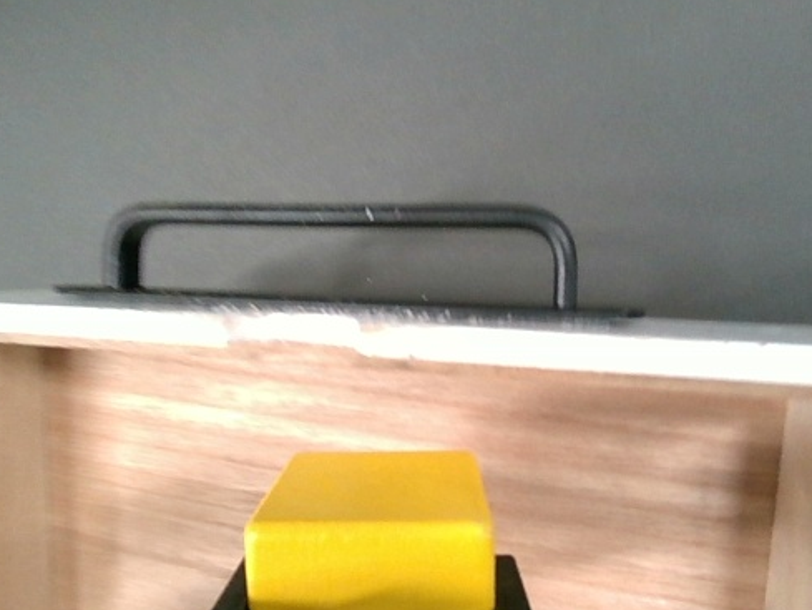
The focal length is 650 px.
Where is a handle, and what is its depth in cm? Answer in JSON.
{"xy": [128, 230], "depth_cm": 21.9}
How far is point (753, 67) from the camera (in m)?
0.275
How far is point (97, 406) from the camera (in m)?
0.277
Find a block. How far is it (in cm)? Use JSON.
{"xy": [367, 546], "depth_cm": 12.5}
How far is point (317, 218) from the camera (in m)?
0.213
